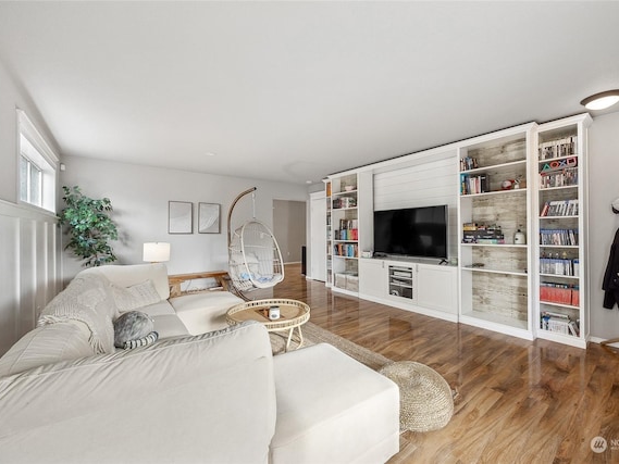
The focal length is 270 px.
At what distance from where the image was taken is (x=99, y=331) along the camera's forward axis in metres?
1.54

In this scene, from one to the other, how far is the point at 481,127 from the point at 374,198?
7.30 ft

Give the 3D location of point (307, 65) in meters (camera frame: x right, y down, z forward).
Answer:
(-0.01, -1.18, 1.92)

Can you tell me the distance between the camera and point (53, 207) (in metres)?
3.75

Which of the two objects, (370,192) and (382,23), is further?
(370,192)

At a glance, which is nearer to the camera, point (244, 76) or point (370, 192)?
point (244, 76)

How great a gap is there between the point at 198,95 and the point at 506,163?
132 inches

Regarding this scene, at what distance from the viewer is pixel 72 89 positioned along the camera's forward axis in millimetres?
2322

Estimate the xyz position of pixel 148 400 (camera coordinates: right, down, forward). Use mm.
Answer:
(-474, 500, 828)

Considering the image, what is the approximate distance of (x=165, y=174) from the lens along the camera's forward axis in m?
5.09

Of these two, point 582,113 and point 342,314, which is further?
point 342,314

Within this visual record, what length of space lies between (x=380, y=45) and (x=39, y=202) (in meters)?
4.27

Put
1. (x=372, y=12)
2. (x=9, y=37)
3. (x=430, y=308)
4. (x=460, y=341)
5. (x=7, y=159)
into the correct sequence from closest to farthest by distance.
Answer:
(x=372, y=12)
(x=9, y=37)
(x=7, y=159)
(x=460, y=341)
(x=430, y=308)

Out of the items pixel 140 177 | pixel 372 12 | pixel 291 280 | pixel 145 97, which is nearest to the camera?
pixel 372 12

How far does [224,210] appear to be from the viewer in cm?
562

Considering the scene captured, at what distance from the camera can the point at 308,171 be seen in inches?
207

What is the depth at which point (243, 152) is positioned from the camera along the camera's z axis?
13.3ft

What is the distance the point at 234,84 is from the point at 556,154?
3.37 m

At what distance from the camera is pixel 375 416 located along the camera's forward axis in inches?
51.1

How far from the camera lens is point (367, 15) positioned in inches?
57.6

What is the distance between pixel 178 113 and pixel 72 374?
102 inches

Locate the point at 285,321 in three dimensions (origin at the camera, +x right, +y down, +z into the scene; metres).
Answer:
(-0.20, 0.78, 2.38)

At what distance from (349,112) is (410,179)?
7.21 ft
